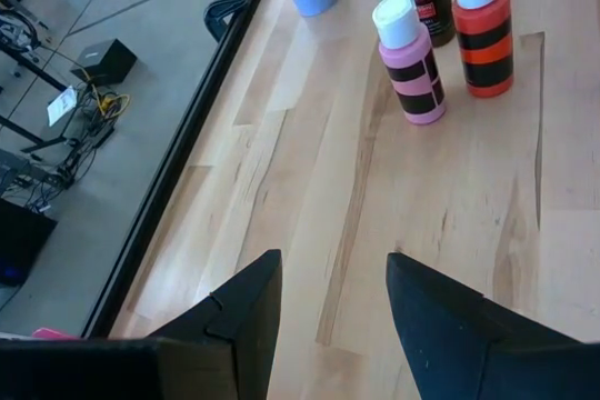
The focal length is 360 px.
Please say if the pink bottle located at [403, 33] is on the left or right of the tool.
right
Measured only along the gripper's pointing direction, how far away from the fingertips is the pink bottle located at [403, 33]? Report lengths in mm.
154 mm
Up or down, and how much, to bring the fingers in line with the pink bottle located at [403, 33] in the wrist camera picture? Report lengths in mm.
up 79 mm
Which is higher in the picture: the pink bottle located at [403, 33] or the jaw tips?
the pink bottle located at [403, 33]
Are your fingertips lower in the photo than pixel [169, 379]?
no
